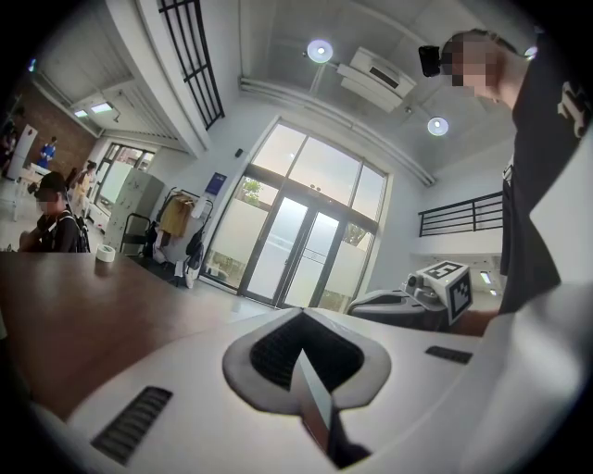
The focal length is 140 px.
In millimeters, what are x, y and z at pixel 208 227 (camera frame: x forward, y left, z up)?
(2387, 1740, 201)

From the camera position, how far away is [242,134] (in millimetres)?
2683

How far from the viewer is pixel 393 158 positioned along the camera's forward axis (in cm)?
327.2

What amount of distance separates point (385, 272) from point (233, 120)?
17.298ft

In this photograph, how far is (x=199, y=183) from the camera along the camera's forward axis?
2.416 metres

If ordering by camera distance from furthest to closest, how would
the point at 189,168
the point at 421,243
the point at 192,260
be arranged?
the point at 421,243
the point at 189,168
the point at 192,260

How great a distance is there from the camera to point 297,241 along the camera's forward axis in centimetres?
304.3

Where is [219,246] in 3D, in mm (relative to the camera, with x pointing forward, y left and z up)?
(2712, 1715, -190)

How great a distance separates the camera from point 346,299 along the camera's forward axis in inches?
123.78

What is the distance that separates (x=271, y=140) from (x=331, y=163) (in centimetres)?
168.2

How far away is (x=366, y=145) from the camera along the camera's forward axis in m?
3.265

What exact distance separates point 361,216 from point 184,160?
440.4cm

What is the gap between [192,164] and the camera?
2404mm

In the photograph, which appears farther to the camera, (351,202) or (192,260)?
(351,202)

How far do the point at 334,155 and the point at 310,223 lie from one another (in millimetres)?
2088

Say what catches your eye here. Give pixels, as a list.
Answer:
- book (317, 407)

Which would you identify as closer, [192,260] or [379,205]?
[192,260]

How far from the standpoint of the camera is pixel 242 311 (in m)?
2.139
